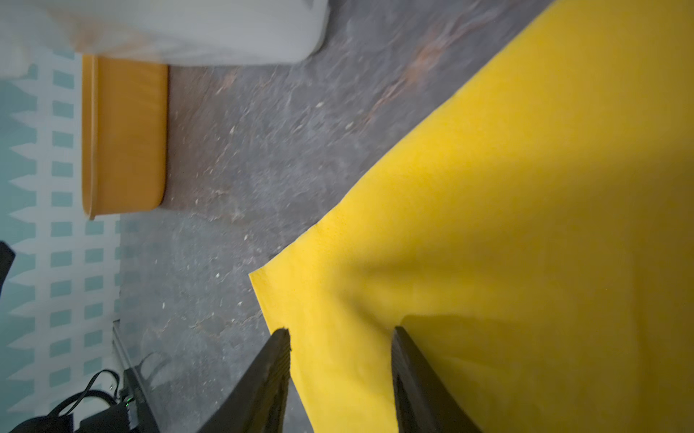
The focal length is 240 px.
Which way, and how far, should the hand shift sideways to be centered on the yellow paper napkin at 526,188, in inches? Count left as positive.
-2.1

depth from camera for the yellow paper napkin at 526,188
I need it in inches.
2.7

In the end effector's frame, what's the up/down move from the current aim to the yellow paper napkin at 526,188, in inches? Positive means up.
2.4

